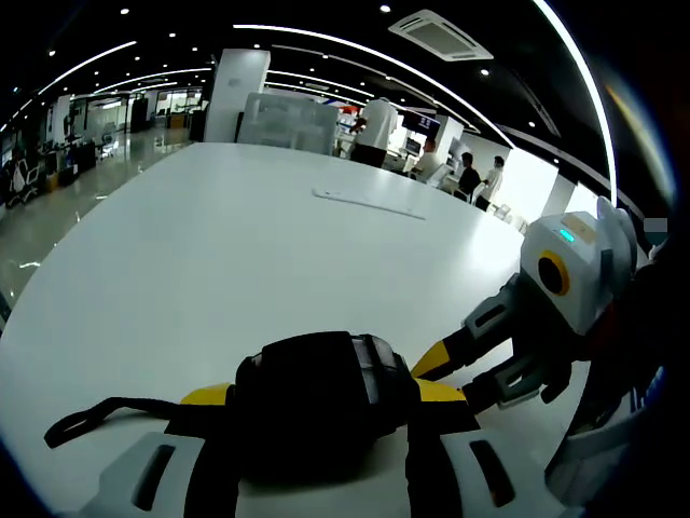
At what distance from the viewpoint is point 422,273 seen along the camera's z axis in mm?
301

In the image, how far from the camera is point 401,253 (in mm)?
334

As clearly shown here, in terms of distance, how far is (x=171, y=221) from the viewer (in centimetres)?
25.7

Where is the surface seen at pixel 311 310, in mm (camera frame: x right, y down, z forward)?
(-21, 35, 202)

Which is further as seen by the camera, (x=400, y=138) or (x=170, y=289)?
(x=400, y=138)

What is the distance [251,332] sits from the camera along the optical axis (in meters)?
0.17

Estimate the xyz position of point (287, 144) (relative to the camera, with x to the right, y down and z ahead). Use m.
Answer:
(-0.239, -0.641, 1.009)

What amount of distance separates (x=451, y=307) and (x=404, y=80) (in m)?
6.00

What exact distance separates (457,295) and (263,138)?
3.653 feet

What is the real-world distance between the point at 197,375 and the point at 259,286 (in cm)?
10.3

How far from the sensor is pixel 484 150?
4.99 meters

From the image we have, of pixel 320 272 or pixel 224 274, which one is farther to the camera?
pixel 320 272

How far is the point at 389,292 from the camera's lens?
249 millimetres

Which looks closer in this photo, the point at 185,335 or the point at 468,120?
the point at 185,335

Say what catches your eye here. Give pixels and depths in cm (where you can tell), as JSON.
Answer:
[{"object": "black tape measure", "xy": [325, 405], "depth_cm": 6.7}, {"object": "black strap", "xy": [87, 422]}]

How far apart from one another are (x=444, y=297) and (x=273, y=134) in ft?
3.61

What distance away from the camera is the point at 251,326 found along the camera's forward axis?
0.564ft

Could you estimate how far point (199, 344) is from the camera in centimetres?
14.4
